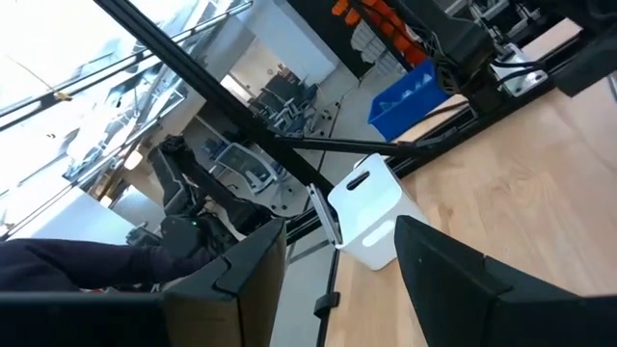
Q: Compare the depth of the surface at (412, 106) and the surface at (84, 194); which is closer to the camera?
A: Of the surface at (84, 194) and the surface at (412, 106), the one nearer the lens is the surface at (412, 106).
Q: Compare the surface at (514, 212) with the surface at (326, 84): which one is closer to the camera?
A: Between the surface at (514, 212) and the surface at (326, 84), the one more in the foreground is the surface at (514, 212).
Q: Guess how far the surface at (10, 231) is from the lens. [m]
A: The surface at (10, 231) sits 3.58 meters from the camera.
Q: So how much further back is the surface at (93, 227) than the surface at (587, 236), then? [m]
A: Compared with the surface at (587, 236), the surface at (93, 227) is farther from the lens by 3.73 meters.
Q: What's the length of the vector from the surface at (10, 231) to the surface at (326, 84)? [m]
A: The distance separating the surface at (10, 231) and the surface at (326, 84) is roughly 4.31 meters.
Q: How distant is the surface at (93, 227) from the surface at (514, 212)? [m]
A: distance from the surface at (514, 212) to the surface at (93, 227) is roughly 4.82 meters
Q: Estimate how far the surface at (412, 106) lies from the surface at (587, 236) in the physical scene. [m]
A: The surface at (587, 236) and the surface at (412, 106) are 1.91 meters apart.
